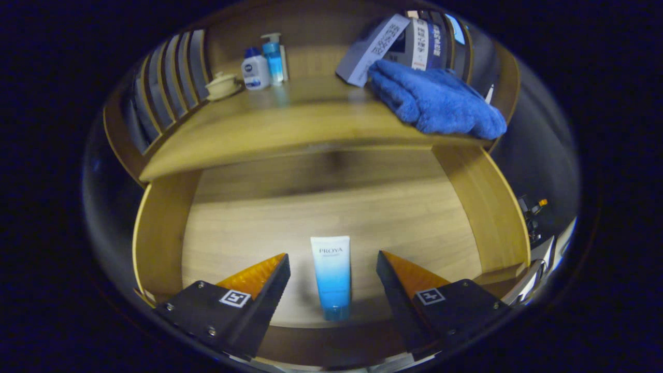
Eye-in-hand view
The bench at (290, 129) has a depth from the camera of 6 inches.
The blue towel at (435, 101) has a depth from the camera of 5 inches.
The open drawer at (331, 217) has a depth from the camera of 10 inches.
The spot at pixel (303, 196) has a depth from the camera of 10 inches.
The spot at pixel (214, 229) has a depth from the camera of 9 inches.
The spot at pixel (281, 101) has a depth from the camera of 8 inches.
